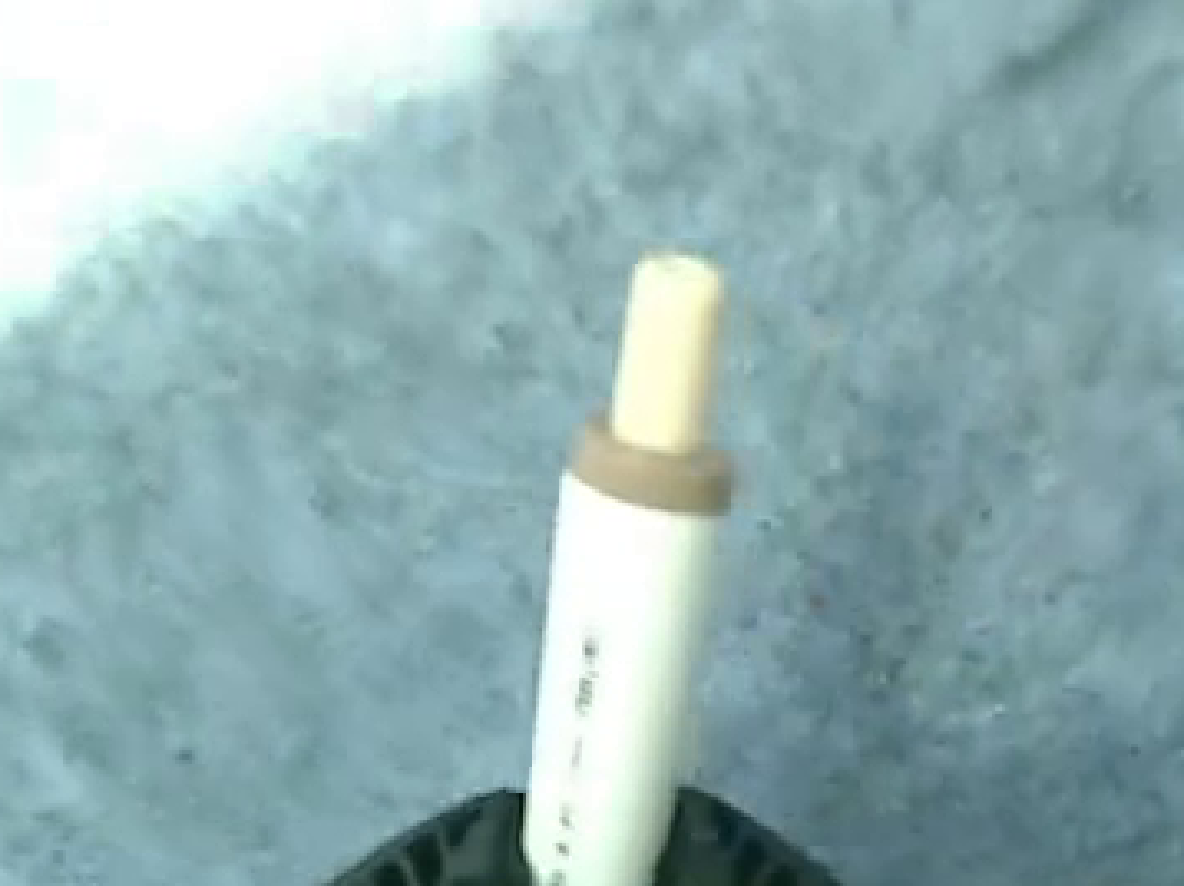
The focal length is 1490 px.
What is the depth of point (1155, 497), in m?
0.144
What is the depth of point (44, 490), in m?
0.146
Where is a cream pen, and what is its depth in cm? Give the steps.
Pixel: (613, 623)
Endpoints: (531, 793), (668, 815)
Size in pixels = √((668 - 531)² + (815 - 793)²) = 139 px
True size ≈ 1.1 cm
Depth = focal length · true size / size in pixels = 1490 · 1.1 / 139 = 11.8 cm
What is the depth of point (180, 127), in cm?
13.0
